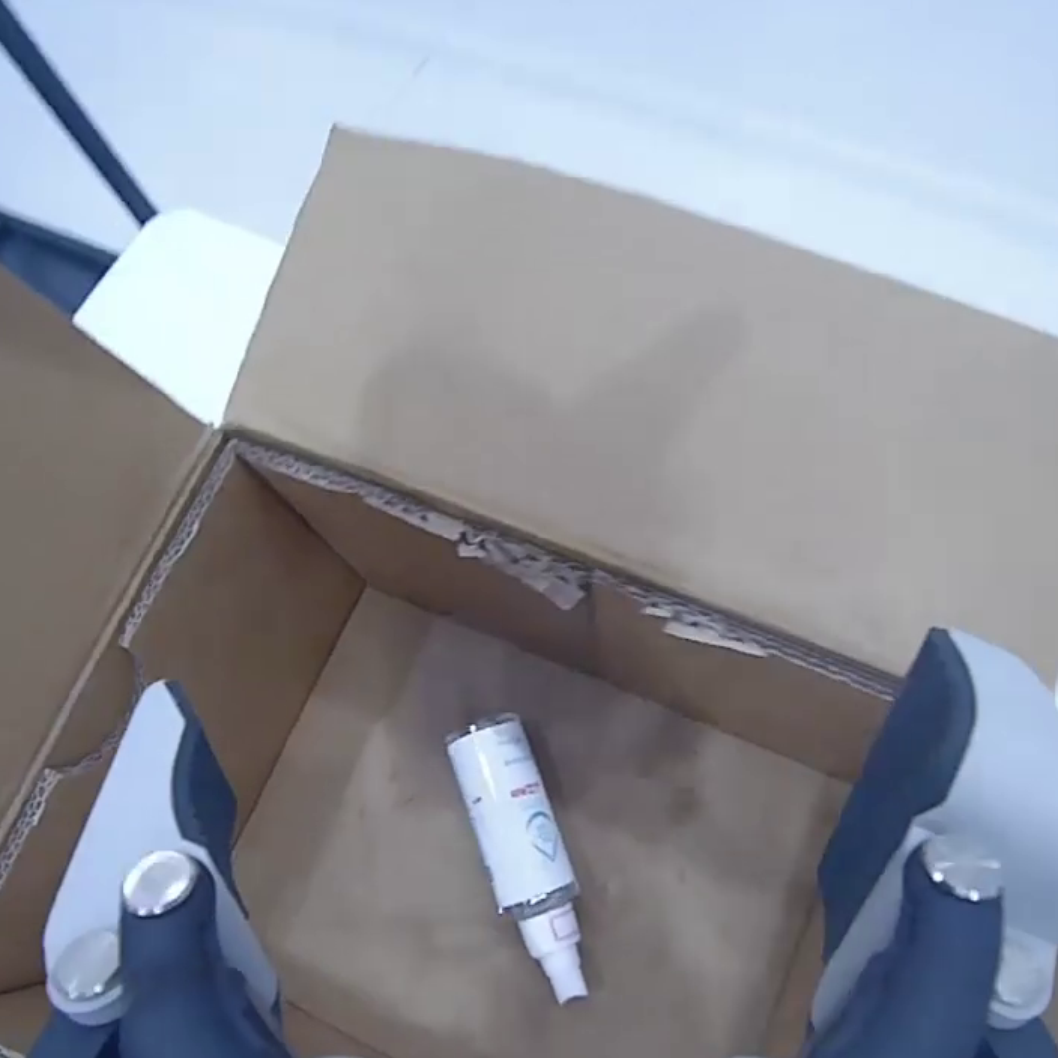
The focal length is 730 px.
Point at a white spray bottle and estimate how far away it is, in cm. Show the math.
Location: (519, 837)
Opposite edges: (481, 720), (571, 999)
Apparent span = sqrt((571 - 481)^2 + (999 - 720)^2) = 293 px
Real span ≈ 13.5 cm
Distance from the camera = focal length * real span / apparent span = 730 * 13.5 / 293 = 33.6 cm
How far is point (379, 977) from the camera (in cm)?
36.0
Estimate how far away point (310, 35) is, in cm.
146.6
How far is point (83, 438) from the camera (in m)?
0.233
